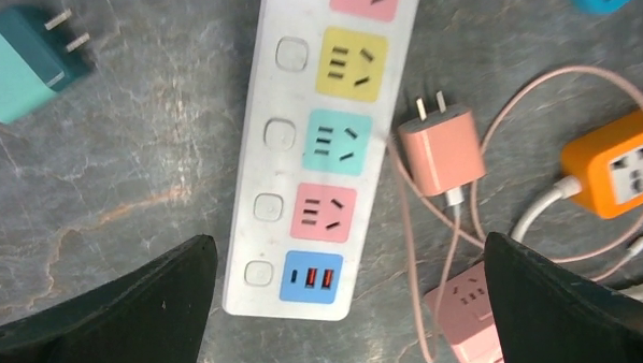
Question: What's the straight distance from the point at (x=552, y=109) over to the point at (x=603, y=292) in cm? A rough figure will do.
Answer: Straight line: 23 cm.

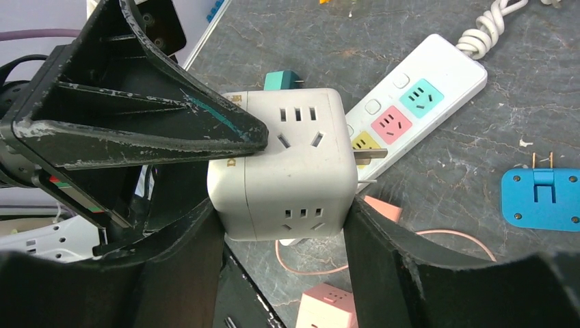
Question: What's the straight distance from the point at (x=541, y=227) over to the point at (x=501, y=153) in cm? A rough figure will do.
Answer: Straight line: 8 cm.

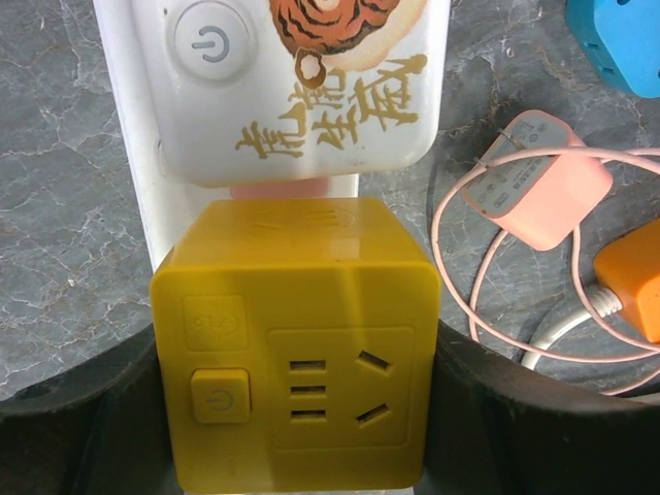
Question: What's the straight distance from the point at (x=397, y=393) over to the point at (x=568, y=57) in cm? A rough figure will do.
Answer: Straight line: 15 cm.

